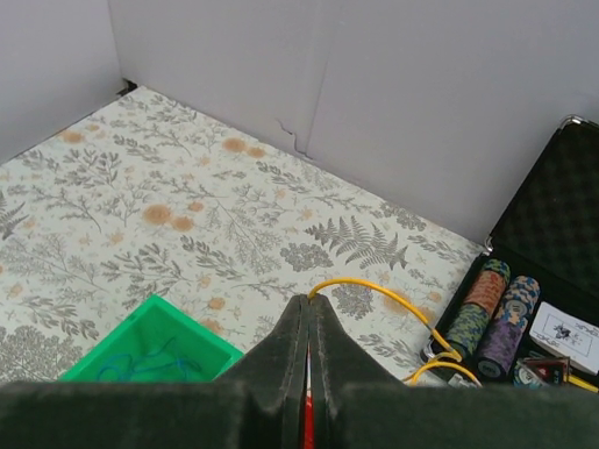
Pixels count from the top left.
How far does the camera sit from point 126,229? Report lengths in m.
0.633 m
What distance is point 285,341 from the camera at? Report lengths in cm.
10.0 cm
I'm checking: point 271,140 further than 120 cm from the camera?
no
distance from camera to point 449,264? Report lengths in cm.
66.8 cm
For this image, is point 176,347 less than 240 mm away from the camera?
no
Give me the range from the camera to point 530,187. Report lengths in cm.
59.6 cm
